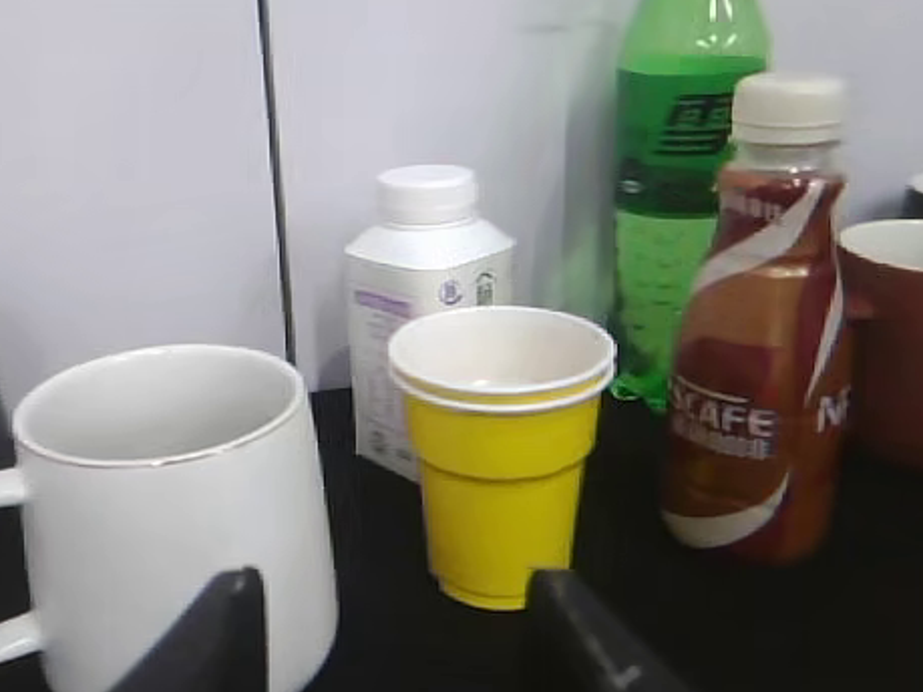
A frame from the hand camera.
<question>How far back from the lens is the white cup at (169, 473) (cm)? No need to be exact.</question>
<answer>24 centimeters</answer>
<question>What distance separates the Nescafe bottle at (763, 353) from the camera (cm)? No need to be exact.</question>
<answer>31 centimeters</answer>
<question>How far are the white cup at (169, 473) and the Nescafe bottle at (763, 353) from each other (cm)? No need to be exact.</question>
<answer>18 centimeters</answer>
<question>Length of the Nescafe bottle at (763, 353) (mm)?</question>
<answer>152 millimeters</answer>
